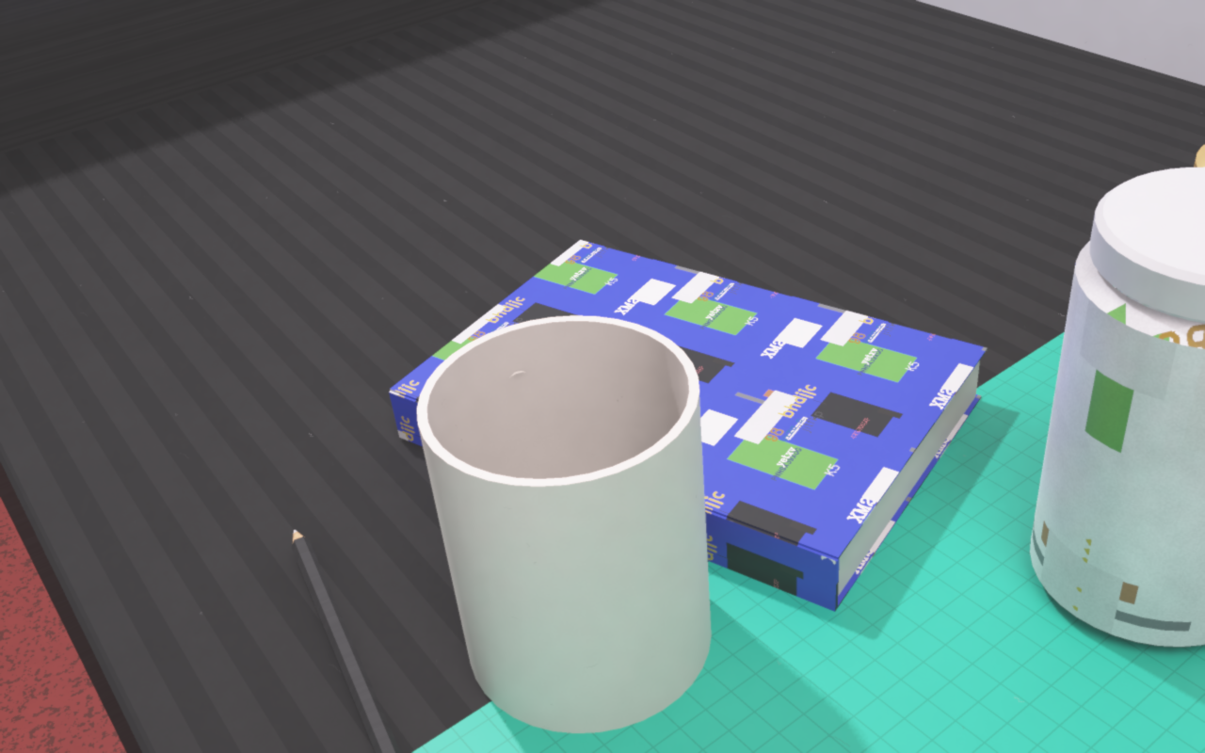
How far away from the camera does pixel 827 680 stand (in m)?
0.41

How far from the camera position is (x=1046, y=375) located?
53.4 cm

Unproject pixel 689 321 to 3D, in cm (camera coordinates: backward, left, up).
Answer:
(-54.6, -3.9, 2.5)

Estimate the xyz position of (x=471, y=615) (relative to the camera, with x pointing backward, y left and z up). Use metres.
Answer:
(-0.392, 0.042, -0.076)

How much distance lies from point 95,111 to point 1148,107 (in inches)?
27.53

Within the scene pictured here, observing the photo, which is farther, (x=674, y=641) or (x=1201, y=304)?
(x=674, y=641)

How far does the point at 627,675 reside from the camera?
387 millimetres

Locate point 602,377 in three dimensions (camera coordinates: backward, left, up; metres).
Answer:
(-0.417, 0.000, 0.000)

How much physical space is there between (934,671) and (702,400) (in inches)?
5.67

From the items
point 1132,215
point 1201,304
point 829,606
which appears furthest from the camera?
point 829,606

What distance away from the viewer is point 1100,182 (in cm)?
67.3

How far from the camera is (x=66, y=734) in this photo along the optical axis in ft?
5.14

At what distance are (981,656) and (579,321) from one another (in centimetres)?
17.6

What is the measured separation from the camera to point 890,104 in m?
0.78

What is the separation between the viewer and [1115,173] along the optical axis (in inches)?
26.76

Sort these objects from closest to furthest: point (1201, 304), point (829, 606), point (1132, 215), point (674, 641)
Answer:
1. point (1201, 304)
2. point (1132, 215)
3. point (674, 641)
4. point (829, 606)

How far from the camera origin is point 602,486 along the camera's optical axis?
341 mm

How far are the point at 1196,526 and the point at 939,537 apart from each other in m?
0.10

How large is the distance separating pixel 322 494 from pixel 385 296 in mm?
157

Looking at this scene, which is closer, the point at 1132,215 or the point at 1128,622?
the point at 1132,215

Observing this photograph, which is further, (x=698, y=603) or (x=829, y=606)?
(x=829, y=606)

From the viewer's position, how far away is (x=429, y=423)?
1.230 ft

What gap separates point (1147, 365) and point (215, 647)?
0.33 meters
